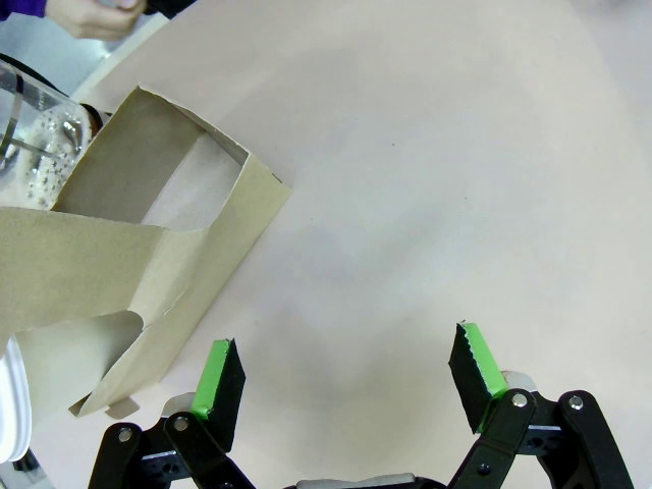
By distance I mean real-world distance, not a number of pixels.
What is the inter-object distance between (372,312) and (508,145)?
0.15 meters

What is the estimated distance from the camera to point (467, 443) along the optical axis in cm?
22.1

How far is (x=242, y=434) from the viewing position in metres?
0.24

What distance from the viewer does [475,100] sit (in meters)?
0.23

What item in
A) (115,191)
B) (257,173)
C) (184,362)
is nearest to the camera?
(257,173)

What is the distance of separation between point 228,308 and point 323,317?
68mm

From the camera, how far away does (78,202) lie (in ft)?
0.65

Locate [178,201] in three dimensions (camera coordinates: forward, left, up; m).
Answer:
(0.262, 0.111, 0.037)

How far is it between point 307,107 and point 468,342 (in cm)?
20.0

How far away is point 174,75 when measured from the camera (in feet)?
0.89

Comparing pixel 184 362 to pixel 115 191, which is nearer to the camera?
pixel 115 191

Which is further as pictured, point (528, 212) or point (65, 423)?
point (65, 423)

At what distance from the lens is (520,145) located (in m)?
0.23

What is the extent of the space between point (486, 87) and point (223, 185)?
0.20 m

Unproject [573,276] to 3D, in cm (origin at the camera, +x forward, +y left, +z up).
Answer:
(21.6, -17.2, -1.9)

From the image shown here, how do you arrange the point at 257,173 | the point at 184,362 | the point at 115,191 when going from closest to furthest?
the point at 257,173 < the point at 115,191 < the point at 184,362

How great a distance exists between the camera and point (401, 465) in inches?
8.90

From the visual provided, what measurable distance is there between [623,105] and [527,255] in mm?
163

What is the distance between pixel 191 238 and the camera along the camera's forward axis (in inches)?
6.75

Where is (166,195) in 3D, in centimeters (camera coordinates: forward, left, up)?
(26.4, 12.2, 4.2)

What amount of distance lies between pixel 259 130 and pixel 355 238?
10.5cm

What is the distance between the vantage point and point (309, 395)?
0.24 metres

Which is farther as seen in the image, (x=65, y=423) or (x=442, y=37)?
(x=65, y=423)
